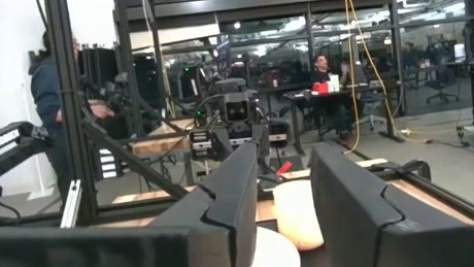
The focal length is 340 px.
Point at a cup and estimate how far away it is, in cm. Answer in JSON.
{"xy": [298, 225], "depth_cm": 51.2}
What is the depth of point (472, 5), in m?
4.871
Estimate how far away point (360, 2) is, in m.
4.695
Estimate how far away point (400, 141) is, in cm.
452.6
